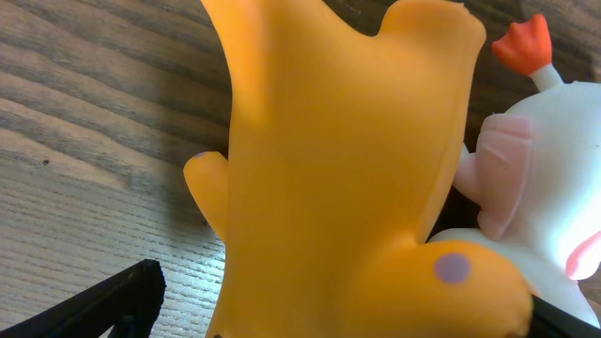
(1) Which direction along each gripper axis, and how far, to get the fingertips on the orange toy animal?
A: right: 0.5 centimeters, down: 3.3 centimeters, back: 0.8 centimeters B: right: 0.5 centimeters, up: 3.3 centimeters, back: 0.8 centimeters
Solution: B
